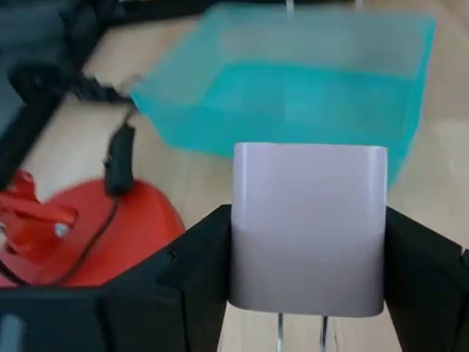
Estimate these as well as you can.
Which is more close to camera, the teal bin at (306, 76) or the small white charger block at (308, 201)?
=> the small white charger block
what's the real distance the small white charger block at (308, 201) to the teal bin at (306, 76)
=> 34.5 centimetres
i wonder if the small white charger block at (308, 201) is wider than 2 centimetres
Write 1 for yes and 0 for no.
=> 1
